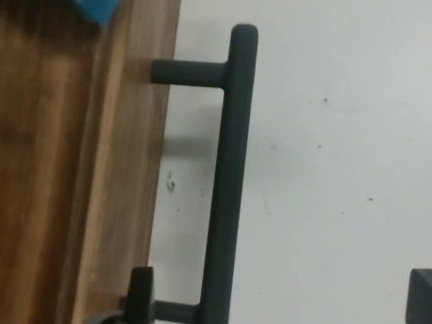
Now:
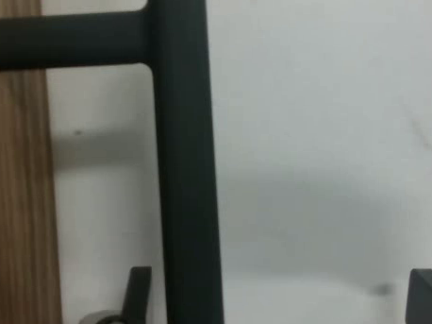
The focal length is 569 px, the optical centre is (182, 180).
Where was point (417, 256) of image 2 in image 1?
out of view
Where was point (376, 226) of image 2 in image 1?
out of view
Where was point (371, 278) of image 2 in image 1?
out of view
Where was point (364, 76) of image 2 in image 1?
out of view
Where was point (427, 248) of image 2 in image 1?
out of view
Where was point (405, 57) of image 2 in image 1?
out of view
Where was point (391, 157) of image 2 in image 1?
out of view
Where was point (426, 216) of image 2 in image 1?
out of view
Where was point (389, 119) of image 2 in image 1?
out of view
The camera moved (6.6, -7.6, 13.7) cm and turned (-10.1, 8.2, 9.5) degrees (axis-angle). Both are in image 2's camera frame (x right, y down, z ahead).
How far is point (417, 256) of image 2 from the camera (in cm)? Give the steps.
Same point in image 1: out of view, so can't triangulate
Depth ~ 21.2 cm
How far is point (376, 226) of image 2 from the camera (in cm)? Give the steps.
Same point in image 1: out of view, so can't triangulate
Depth ~ 21.2 cm
